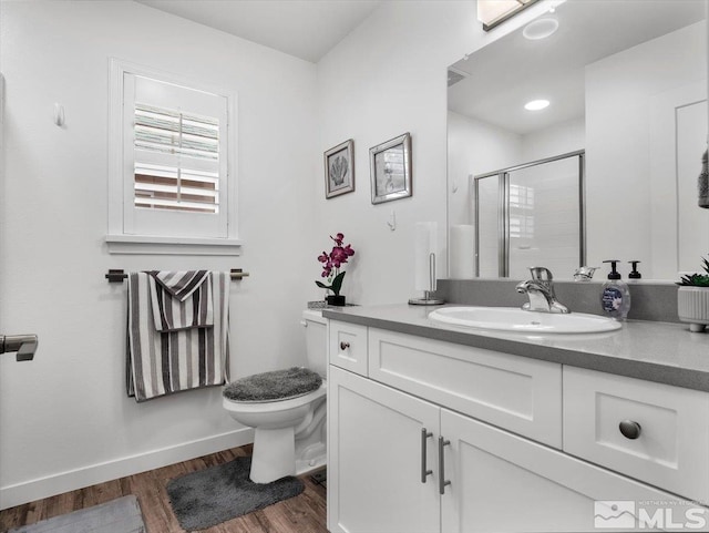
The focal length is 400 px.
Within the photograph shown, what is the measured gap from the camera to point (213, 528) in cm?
159

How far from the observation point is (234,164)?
7.74 feet

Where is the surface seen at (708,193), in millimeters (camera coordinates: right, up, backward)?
(910, 188, -1027)

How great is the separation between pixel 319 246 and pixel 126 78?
1.39 metres

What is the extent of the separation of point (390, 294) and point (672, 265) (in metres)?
1.19

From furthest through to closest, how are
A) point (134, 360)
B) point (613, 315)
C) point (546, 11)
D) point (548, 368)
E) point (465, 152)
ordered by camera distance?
point (134, 360) > point (465, 152) > point (546, 11) > point (613, 315) > point (548, 368)

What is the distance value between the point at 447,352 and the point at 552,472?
0.33 m

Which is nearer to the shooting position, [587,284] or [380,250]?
[587,284]

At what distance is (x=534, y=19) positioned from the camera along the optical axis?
1.42 m

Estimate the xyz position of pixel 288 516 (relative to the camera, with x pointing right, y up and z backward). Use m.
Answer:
(-0.27, -1.04, -1.67)

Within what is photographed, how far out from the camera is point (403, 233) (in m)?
1.97

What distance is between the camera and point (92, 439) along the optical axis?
1957mm

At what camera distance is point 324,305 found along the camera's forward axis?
2328mm

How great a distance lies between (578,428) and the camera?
0.75m

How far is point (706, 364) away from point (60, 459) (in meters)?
2.43

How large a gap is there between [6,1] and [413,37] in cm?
184

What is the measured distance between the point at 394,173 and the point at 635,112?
1.05 m

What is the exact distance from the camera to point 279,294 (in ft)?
8.28

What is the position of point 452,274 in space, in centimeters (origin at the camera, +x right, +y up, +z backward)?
(43, -3, -174)

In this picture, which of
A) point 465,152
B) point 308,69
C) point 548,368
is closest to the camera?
point 548,368

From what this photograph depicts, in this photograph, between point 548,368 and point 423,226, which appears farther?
point 423,226

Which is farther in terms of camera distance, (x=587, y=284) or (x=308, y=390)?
(x=308, y=390)

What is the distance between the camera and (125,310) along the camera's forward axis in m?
2.05
